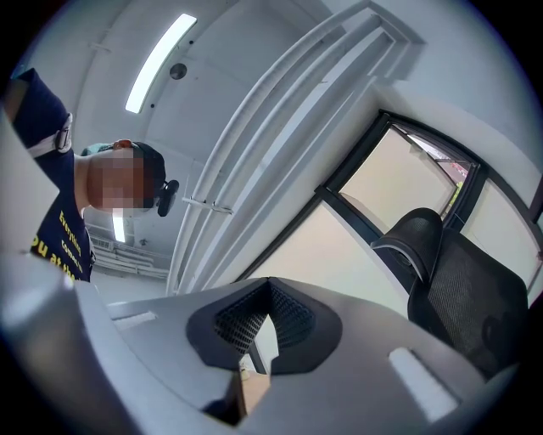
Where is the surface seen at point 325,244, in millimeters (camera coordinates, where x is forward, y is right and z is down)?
(991, 438, 226)

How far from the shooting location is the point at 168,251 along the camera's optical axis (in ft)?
8.80

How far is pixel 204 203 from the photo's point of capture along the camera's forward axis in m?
0.96

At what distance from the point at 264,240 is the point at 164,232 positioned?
8.169 ft

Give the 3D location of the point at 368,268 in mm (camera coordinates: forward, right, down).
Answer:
(711, 654, 352)

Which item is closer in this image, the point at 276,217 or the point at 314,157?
the point at 314,157

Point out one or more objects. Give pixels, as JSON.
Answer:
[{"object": "ceiling light", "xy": [159, 64]}]

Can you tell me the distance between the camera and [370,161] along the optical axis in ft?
2.83

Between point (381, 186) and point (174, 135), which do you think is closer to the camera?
point (381, 186)

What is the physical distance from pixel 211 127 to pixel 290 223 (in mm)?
1680

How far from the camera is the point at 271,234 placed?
1228 millimetres

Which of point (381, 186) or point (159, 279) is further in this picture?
point (159, 279)

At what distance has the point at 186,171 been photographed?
69.07 inches

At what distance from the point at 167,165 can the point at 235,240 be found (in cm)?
160.2

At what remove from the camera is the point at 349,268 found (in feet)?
2.65

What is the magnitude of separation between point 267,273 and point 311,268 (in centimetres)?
54.8

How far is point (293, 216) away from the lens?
3.867 feet

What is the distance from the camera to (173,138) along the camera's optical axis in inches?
54.48
